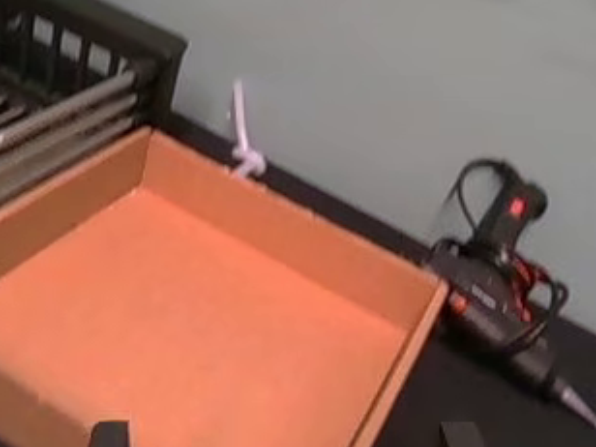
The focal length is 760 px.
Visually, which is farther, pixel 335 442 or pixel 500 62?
pixel 500 62

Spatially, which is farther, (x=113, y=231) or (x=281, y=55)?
(x=281, y=55)

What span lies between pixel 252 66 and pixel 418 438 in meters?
0.28

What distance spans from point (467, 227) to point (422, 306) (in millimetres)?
109

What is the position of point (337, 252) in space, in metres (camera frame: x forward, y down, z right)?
(0.440, 0.017, 0.022)

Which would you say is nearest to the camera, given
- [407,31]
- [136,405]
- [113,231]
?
[136,405]

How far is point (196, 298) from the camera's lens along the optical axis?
410mm

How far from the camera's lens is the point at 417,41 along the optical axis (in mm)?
482

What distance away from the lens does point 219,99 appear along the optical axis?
559 millimetres

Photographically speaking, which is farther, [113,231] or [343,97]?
[343,97]

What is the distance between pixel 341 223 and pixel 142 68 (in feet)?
0.57

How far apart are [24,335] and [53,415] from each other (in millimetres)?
79

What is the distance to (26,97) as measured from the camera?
0.49 metres

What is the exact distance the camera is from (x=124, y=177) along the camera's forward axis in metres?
0.45

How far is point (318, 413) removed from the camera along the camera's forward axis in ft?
1.21

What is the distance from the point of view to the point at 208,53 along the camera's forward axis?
1.793 feet

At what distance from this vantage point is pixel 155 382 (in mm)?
354

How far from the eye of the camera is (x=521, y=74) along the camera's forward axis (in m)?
0.47

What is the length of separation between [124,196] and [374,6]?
0.20m

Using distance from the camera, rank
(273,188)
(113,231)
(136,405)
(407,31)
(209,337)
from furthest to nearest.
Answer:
(273,188), (407,31), (113,231), (209,337), (136,405)

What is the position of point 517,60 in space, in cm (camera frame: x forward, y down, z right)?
(46.3, -9.8, 13.1)

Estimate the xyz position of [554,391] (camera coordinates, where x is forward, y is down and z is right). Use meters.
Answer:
(0.424, 0.092, 0.140)

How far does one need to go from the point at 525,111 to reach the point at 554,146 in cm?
2.8
